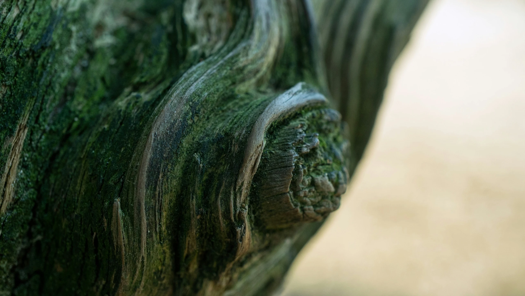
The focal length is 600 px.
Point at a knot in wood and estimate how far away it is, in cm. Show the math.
Pixel: (302, 169)
Edges: (274, 228), (329, 109)
Span in pixels = √((329 − 274)² + (228 − 109)²) = 131 px
Physical span ≈ 5.0 cm
Depth = focal length × physical span ÷ span in pixels = 600 × 5.0 ÷ 131 = 22.9 cm
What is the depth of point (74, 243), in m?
0.228
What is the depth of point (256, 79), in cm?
25.4
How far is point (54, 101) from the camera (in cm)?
24.5
